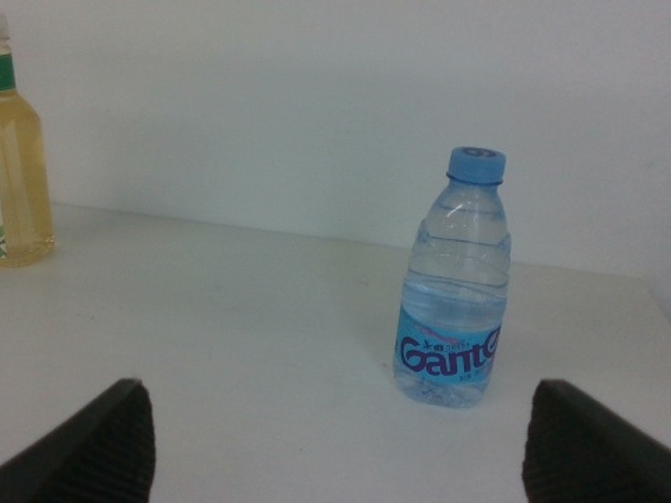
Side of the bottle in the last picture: right.
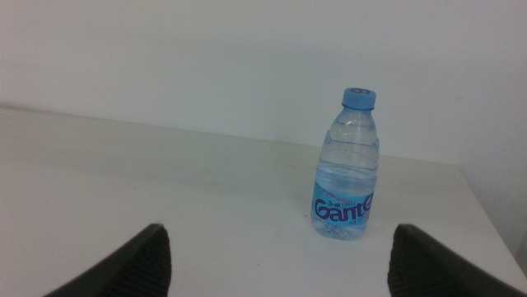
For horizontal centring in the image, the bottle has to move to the left.
